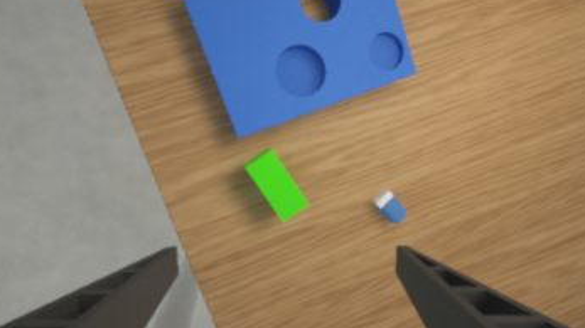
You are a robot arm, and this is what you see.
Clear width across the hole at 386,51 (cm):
4 centimeters
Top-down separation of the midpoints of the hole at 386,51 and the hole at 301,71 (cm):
9 centimeters
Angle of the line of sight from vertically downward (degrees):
11 degrees
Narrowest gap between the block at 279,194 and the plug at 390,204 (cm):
9 centimeters
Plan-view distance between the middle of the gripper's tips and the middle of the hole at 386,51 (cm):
20 centimeters
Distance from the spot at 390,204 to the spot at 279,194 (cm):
14 centimeters
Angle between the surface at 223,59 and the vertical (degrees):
90 degrees
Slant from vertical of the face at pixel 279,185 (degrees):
90 degrees
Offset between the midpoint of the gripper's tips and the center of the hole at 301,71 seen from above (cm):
13 centimeters
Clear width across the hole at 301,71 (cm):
5 centimeters
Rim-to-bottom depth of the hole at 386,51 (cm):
1 centimeter
